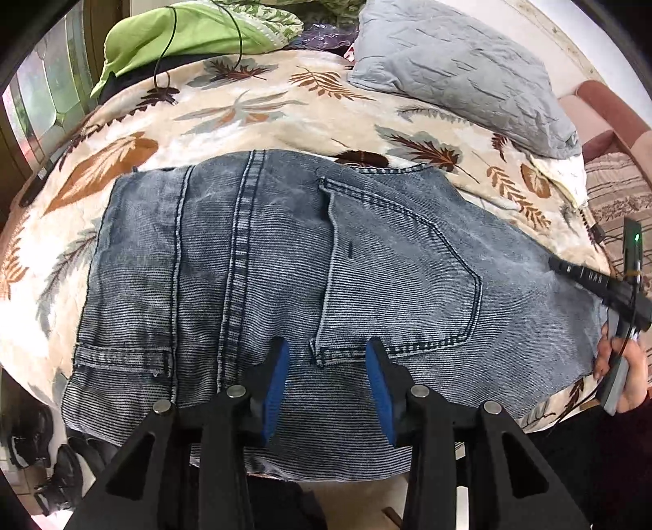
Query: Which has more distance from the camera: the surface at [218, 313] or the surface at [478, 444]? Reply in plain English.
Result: The surface at [218, 313] is the farther one.
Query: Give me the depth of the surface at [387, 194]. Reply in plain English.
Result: 17.4 cm.
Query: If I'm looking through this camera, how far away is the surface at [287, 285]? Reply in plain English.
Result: Around 12.0 cm.
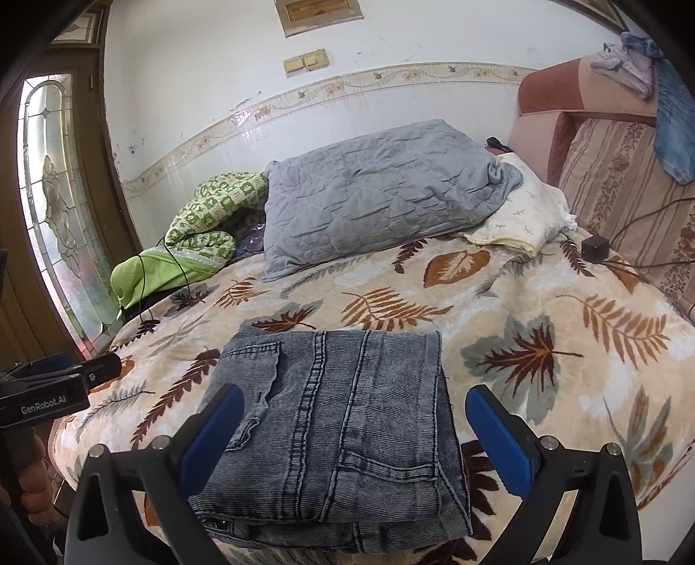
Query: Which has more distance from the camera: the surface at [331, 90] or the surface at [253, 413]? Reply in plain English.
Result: The surface at [331, 90] is the farther one.
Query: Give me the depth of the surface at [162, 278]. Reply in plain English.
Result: 62.2 cm.
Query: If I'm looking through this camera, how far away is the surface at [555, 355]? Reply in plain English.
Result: Around 22.9 cm.
